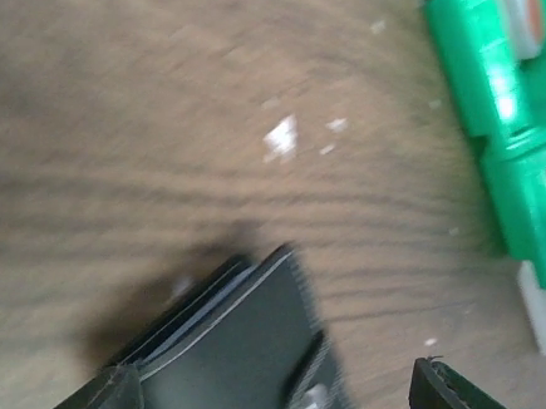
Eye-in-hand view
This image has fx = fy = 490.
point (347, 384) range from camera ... 229 millimeters.
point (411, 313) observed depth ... 279 millimeters.
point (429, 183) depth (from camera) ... 309 millimeters.
